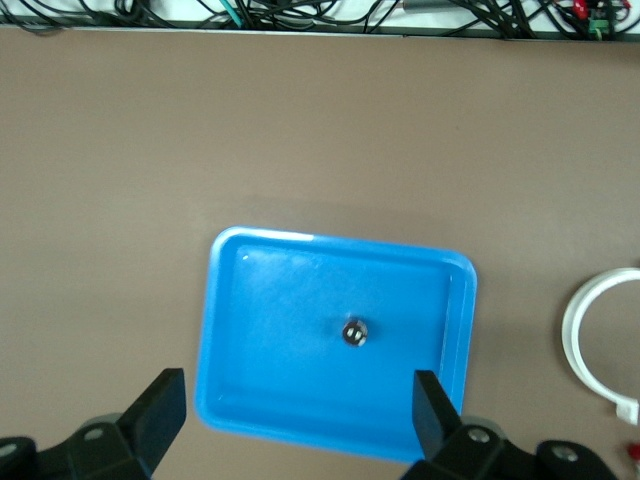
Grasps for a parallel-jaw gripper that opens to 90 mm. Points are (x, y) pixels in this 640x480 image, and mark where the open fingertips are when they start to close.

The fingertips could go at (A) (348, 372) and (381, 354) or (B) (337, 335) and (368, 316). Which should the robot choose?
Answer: B

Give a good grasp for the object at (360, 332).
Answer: [[334, 327], [374, 329]]

